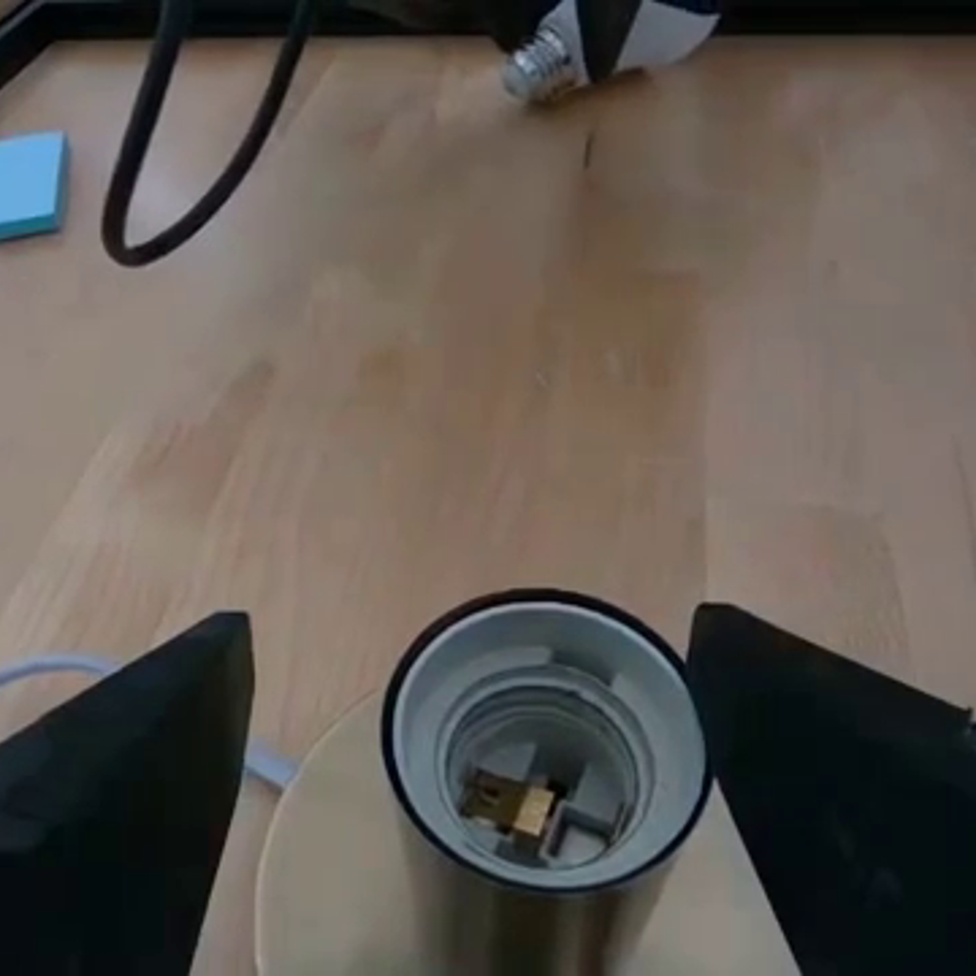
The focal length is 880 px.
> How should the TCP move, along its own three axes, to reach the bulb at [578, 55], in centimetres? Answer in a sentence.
The hand-frame displacement from the fingertips to the bulb at [578, 55] is 6.4 centimetres to the right, 10.1 centimetres up and 29.0 centimetres forward.
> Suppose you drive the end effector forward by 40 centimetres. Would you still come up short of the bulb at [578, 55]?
No.
